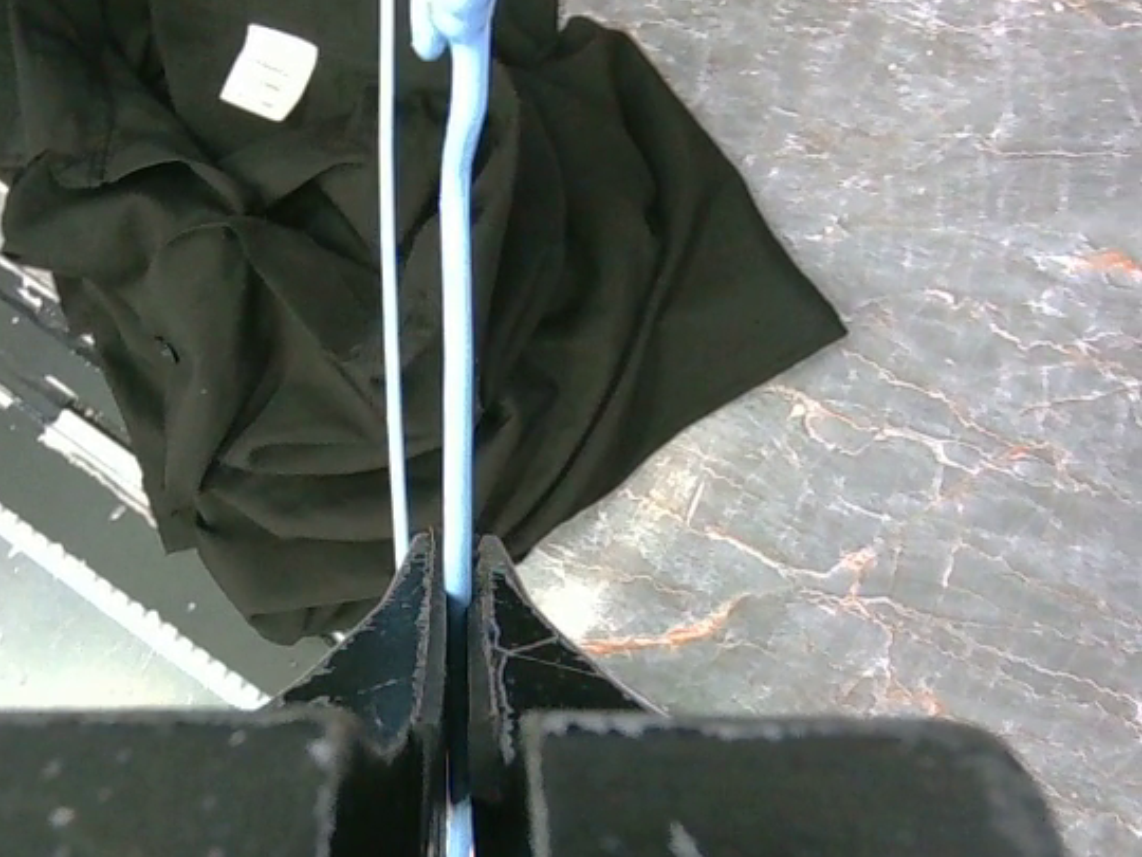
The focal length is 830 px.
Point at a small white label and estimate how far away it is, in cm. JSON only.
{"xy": [275, 64], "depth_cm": 32.3}
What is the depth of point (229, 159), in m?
0.313
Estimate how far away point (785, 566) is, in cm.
38.3
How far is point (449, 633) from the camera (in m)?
0.104
